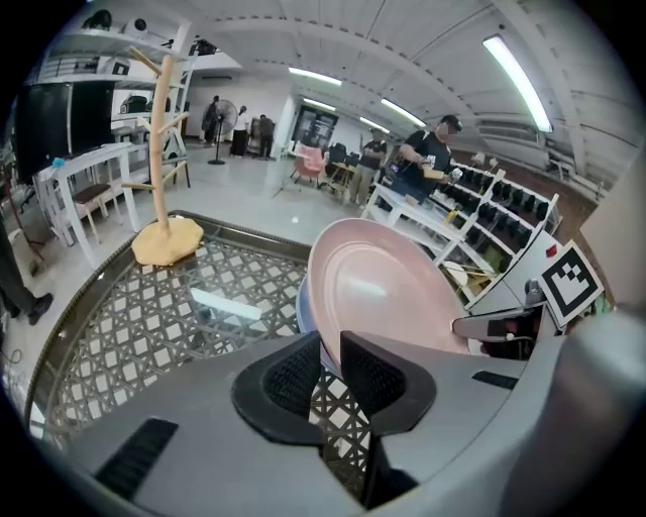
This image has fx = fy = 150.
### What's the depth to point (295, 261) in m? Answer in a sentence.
That's 0.354 metres.

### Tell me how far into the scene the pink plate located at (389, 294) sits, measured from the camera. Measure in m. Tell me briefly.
Close to 0.171 metres.

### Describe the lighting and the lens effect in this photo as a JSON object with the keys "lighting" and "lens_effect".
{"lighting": "bright indoor ceiling lights", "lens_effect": "strong fisheye distortion with dark corners"}

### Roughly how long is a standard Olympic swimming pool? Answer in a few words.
50 metres

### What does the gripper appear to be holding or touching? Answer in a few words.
Round plates or dishes

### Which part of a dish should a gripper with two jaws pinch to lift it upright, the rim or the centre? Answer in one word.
Rim

